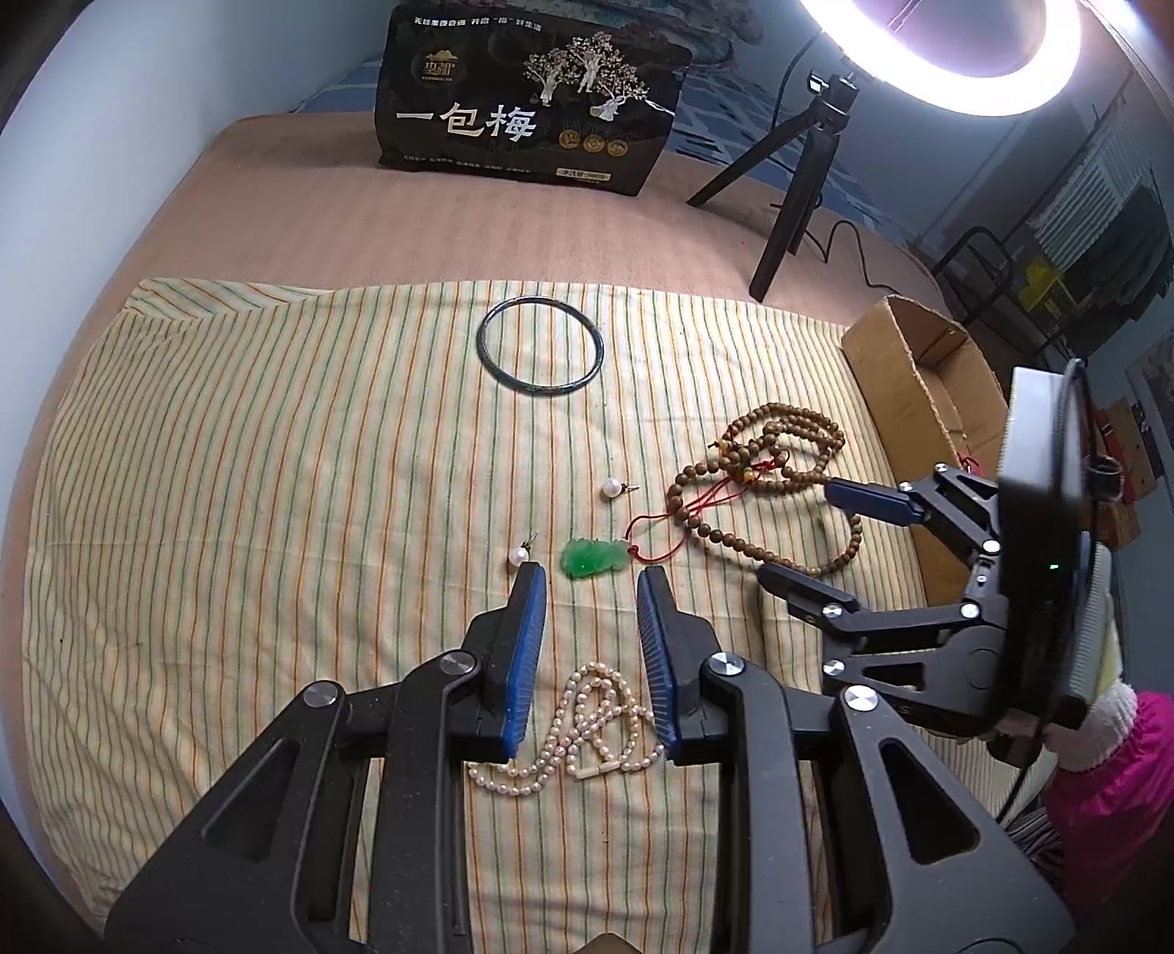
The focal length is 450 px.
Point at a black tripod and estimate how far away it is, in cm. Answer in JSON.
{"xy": [825, 117], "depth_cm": 23.0}
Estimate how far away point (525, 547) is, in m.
0.191
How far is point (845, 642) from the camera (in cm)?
14.9
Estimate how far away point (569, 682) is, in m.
0.170
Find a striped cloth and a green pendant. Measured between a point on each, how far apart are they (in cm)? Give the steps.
Striped cloth: at (283, 488), depth ≈ 16.9 cm
Green pendant: at (585, 558), depth ≈ 19.6 cm
Offset in the image plane ≈ 13.8 cm
Depth offset = 19.6 − 16.9 = 2.7 cm
Distance = √(offset in the image plane² + depth offset²) = √(13.8² + 2.7²) = 14.1 cm
